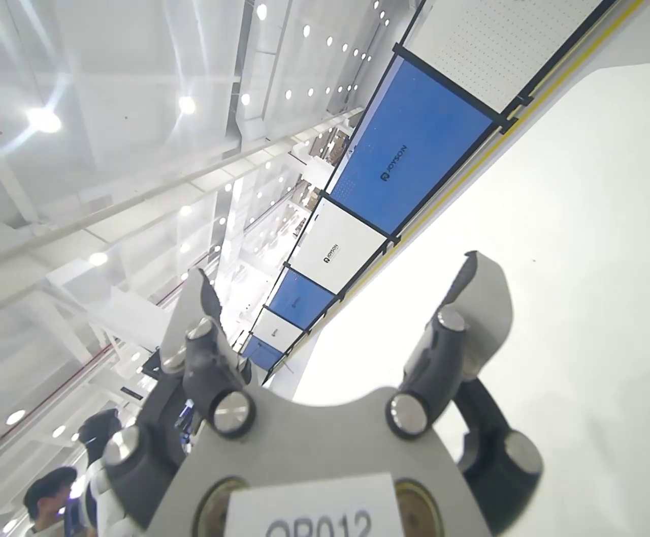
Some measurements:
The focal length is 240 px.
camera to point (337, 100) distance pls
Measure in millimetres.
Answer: 9260 mm.
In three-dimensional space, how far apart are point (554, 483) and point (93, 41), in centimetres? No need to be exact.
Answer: 624 cm.
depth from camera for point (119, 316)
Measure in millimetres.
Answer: 4685 mm.
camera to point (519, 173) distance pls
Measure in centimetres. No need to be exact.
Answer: 35 cm.
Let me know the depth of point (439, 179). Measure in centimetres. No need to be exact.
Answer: 220 cm.
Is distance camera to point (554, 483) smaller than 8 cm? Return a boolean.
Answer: False
